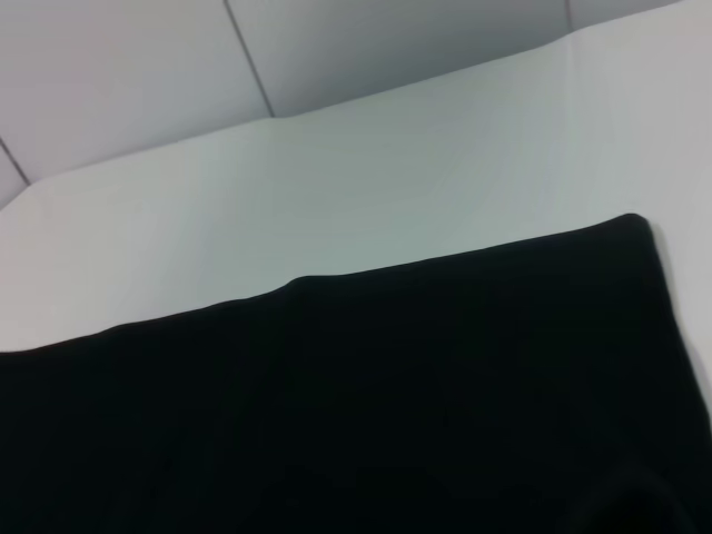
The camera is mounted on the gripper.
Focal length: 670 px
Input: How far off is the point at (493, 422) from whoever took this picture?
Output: 33.5 cm
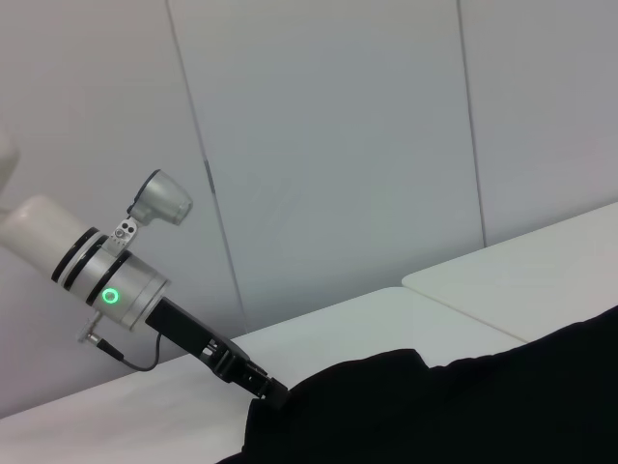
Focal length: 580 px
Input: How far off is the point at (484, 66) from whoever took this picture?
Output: 83.6 cm
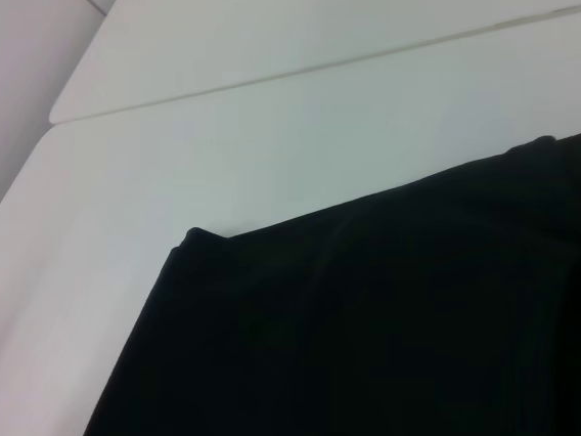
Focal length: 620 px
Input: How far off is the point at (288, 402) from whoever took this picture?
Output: 27.8 cm
